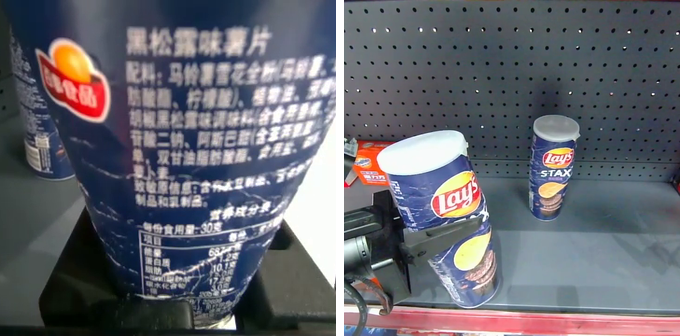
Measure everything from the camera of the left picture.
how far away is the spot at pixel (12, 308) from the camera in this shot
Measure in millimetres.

229 mm

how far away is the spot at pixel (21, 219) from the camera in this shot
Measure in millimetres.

285 mm

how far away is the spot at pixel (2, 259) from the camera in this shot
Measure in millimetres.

253 mm

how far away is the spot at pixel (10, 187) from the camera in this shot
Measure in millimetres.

307 mm

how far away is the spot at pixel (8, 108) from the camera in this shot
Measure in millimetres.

362 mm

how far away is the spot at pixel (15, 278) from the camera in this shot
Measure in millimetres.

246 mm

